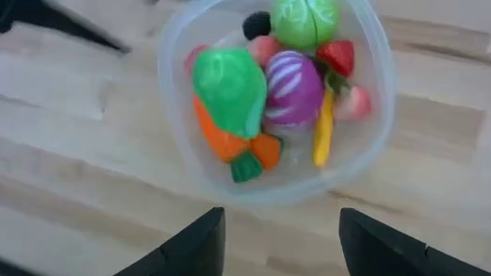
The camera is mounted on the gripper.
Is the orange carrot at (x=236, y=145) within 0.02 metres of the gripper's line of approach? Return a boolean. false
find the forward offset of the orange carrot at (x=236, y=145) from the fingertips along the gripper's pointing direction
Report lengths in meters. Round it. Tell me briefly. 0.14 metres.
